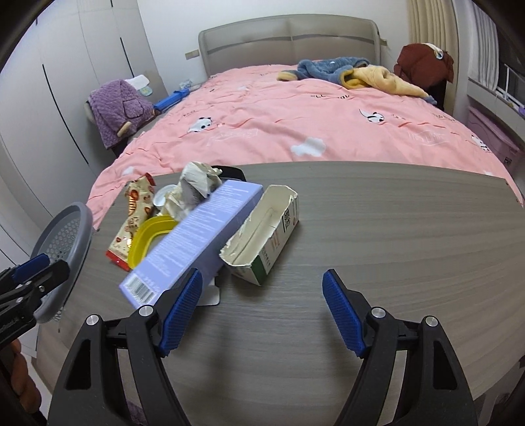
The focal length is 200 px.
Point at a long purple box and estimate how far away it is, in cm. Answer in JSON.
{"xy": [197, 236], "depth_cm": 14.9}
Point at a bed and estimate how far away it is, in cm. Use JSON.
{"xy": [295, 115], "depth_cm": 51.1}
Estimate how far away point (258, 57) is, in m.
1.526
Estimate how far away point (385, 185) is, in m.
0.208
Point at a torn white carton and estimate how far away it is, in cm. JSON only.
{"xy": [262, 242], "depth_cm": 14.6}
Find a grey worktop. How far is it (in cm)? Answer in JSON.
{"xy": [377, 229], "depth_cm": 17.4}
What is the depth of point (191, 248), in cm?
14.0
